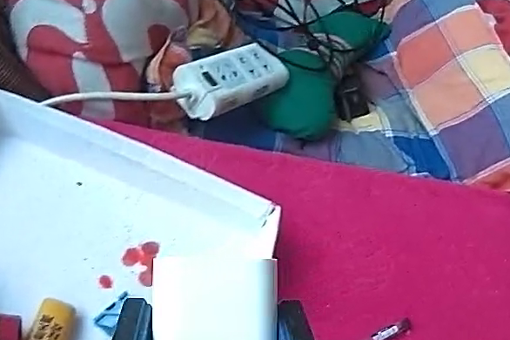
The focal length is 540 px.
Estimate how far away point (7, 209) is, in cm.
38.3
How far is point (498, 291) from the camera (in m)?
0.46
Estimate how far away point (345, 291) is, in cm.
41.8
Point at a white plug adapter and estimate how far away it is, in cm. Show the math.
Position in the image: (214, 336)
Edge pixels: (151, 319), (276, 319)
Span in pixels = 276 − 151 = 125 px
True span ≈ 2.5 cm
Depth = focal length × true span ÷ span in pixels = 540 × 2.5 ÷ 125 = 10.8 cm
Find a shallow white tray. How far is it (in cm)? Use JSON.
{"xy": [8, 134], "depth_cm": 42.3}
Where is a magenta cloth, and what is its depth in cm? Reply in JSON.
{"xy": [478, 282], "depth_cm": 45.6}
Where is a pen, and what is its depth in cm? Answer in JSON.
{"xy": [378, 339], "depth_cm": 38.7}
